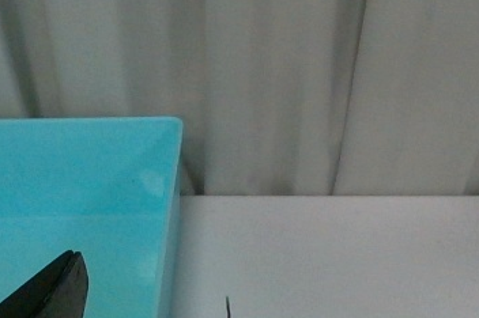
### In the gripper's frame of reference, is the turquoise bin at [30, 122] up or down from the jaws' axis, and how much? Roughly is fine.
14 centimeters down

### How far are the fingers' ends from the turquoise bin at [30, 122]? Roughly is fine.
around 40 centimeters

